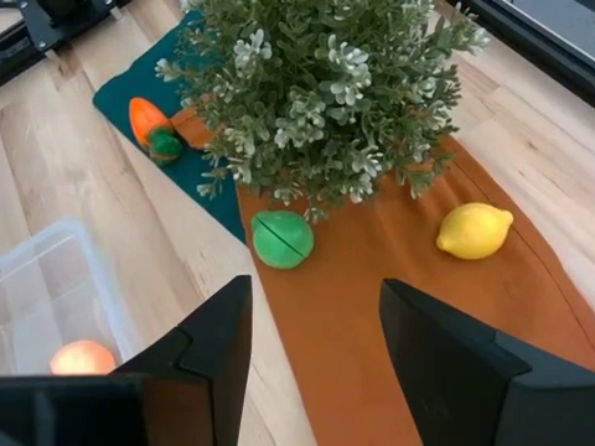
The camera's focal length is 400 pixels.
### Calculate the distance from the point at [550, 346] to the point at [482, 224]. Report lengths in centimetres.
Around 10.0 cm, point to point.

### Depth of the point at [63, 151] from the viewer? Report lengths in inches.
Close to 18.4 in.

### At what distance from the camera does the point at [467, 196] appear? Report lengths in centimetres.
Roughly 35.6 cm.

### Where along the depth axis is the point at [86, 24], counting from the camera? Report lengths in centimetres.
52.6 cm from the camera.

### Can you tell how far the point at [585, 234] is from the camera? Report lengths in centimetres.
That's 33.3 cm.

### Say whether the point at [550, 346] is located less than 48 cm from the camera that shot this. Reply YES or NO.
YES.

